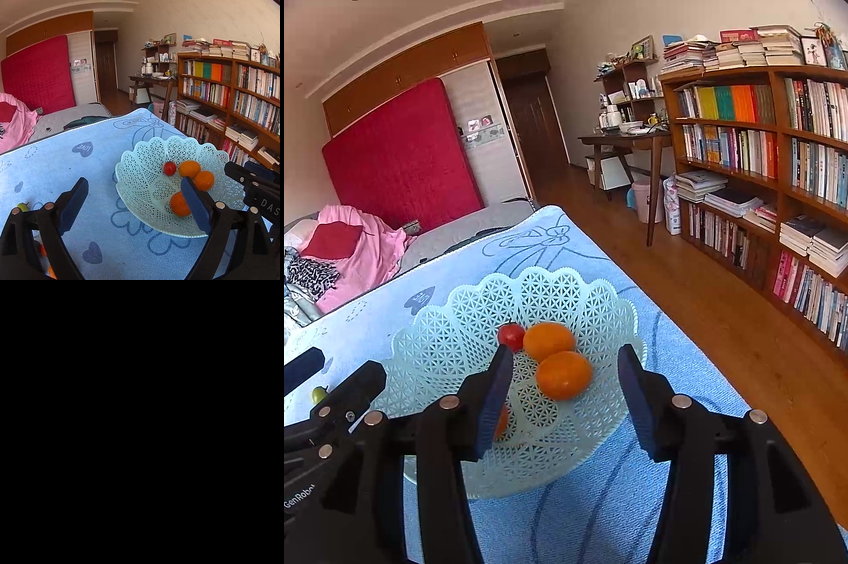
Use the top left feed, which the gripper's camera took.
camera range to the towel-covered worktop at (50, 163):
29 centimeters
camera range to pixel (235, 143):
106 centimeters
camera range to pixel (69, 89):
242 centimeters
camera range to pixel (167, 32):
169 centimeters
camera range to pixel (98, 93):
312 centimeters
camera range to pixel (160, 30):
181 centimeters
